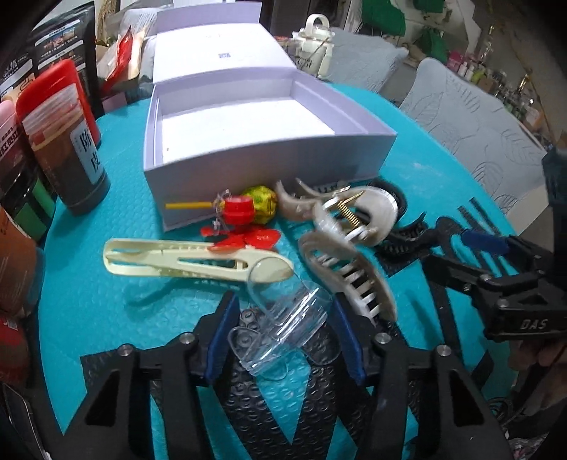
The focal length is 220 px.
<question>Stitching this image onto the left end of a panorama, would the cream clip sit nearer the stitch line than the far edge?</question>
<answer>No</answer>
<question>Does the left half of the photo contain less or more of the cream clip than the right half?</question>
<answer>More</answer>
